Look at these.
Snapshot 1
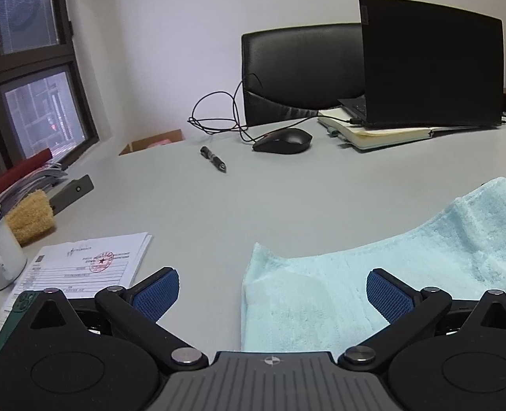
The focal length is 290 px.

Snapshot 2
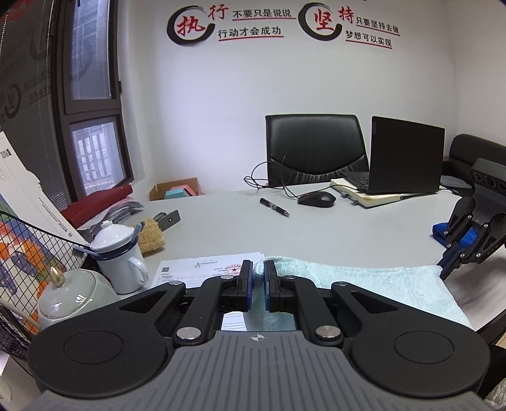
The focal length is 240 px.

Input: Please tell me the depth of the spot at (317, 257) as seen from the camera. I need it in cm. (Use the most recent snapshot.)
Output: About 44.2 centimetres
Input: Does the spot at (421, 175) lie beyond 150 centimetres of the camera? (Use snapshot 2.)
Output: No
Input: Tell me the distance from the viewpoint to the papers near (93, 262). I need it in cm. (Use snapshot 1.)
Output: About 32.4 centimetres
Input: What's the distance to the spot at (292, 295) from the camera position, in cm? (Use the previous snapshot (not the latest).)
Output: About 21.1 centimetres
